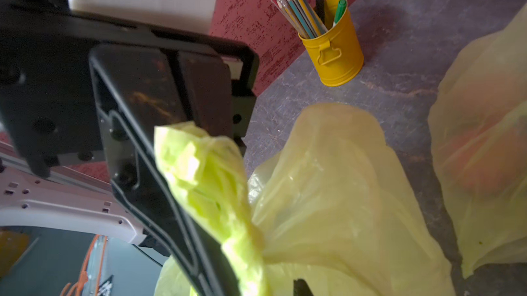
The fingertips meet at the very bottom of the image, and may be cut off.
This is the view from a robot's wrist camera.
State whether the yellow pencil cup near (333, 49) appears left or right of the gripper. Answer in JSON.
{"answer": "right"}
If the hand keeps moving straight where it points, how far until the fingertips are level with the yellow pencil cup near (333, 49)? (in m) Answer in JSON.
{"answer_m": 0.374}
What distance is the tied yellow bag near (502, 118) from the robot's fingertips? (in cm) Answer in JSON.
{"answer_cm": 24.6}
